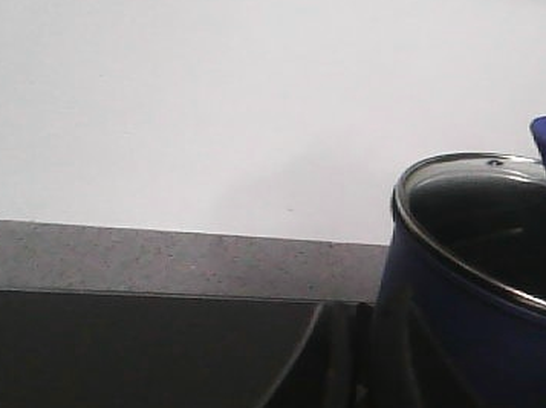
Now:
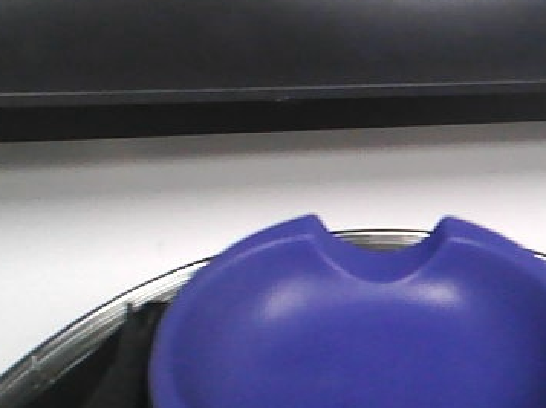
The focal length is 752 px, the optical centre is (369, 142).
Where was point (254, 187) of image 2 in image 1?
out of view
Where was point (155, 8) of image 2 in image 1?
out of view
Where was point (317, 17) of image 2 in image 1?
out of view
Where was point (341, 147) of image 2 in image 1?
out of view
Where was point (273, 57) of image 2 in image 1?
out of view
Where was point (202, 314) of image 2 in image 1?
on the gripper
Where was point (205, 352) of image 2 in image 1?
on the gripper
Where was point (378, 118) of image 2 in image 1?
out of view
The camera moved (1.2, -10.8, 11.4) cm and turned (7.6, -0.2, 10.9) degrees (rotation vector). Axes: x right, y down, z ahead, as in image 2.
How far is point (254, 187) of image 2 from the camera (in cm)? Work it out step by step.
Same point in image 1: out of view, so can't triangulate
Depth by eye ≈ 43.5 cm
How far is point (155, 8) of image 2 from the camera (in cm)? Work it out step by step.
Same point in image 1: out of view, so can't triangulate
Depth by eye ≈ 36.6 cm
